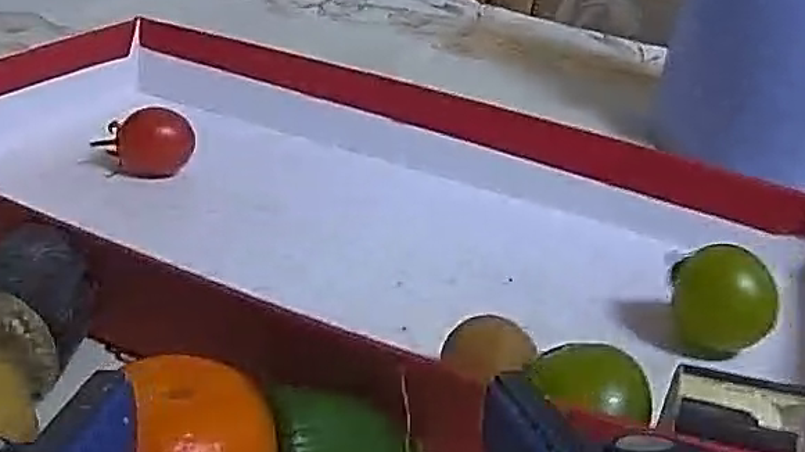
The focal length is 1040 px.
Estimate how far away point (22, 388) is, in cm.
21.2
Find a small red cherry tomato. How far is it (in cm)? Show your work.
Pixel: (153, 142)
Endpoints: (114, 170), (184, 117)
Size in the image = sqrt((184 - 114)^2 + (170 - 117)^2) = 88 px
Physical size ≈ 3.2 cm
Distance from the camera = focal length * physical size / size in the image = 1040 * 3.2 / 88 = 37.8 cm
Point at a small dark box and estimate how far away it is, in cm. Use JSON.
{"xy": [737, 409], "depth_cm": 22.1}
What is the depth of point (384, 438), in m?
0.221
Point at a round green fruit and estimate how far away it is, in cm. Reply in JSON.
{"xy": [721, 298], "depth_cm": 29.2}
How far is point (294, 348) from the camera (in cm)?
24.0
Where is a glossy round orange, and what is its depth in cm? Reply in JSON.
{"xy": [191, 451], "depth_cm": 19.2}
